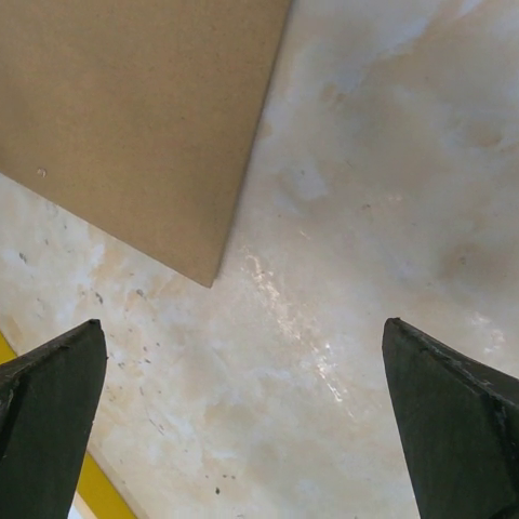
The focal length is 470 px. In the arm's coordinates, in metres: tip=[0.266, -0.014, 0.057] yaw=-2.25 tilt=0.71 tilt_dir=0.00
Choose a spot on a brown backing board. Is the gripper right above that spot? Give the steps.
Brown backing board: at (102, 92)
Where the gripper would land: (299, 281)
Offset right in the image: about -0.091 m
Offset up in the image: about 0.071 m
Image right, in the arm's axes = (cos(yaw), sin(yaw)) = (cos(-2.25), sin(-2.25)) = (-0.628, -0.778)
Image up, in the arm's axes = (-sin(yaw), cos(yaw)) = (0.778, -0.628)
Move = offset right * image right + offset up * image up = -0.091 * (-0.628, -0.778) + 0.071 * (0.778, -0.628) = (0.112, 0.026) m
New position = tip + move = (0.266, -0.014) + (0.112, 0.026) = (0.378, 0.012) m
Distance to move = sqrt(0.112^2 + 0.026^2) = 0.115 m
Lined up (within 0.02 m)? 0.115 >= 0.02, so no
